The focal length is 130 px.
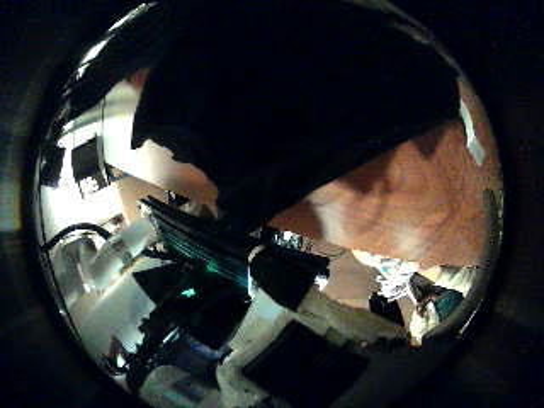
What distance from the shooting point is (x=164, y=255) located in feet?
1.18

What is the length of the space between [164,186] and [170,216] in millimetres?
188

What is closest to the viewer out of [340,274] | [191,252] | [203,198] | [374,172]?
[374,172]

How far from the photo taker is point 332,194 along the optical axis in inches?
2.95

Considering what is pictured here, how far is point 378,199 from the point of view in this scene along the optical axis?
6.5cm

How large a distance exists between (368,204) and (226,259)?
0.26 m

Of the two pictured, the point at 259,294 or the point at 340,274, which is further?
the point at 340,274

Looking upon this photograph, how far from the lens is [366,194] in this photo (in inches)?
2.62

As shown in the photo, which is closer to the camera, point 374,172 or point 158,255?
point 374,172

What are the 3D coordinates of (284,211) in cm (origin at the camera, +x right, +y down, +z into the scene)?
(1.2, 0.8, 9.1)

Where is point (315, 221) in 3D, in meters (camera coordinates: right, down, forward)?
(0.033, 0.015, 0.086)

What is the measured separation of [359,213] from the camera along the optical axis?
2.85 inches

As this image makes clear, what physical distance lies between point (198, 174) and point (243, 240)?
16.4 centimetres

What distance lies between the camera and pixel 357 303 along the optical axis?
108.8cm

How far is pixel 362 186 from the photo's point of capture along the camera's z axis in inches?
2.57

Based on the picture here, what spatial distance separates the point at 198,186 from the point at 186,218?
0.22m

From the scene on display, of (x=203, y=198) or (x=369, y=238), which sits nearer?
(x=369, y=238)

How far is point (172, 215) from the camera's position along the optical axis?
0.28 m

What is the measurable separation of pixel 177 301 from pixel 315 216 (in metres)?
0.37

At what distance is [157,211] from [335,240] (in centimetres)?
41.6

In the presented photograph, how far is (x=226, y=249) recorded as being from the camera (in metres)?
0.23

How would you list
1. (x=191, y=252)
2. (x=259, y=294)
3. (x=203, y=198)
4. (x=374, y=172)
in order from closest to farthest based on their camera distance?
(x=374, y=172) → (x=203, y=198) → (x=259, y=294) → (x=191, y=252)

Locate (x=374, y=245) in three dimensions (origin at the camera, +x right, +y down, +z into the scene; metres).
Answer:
(0.080, 0.034, 0.075)
